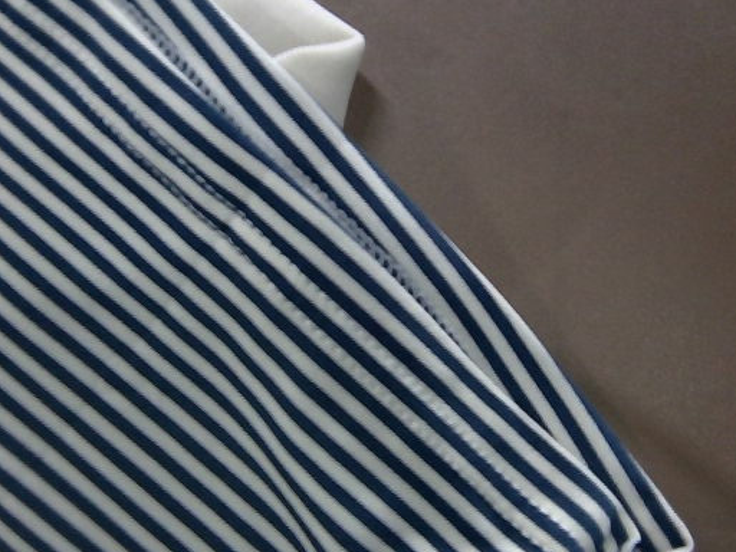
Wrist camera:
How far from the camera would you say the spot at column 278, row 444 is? 14.3 centimeters
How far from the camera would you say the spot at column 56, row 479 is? 14.5 centimeters
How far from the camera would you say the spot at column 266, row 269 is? 14.6 centimeters
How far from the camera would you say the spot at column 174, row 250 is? 15.0 centimeters
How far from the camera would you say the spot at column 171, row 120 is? 15.2 centimeters
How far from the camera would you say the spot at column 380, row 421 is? 14.1 centimeters
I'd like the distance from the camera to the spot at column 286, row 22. 15.9 centimeters
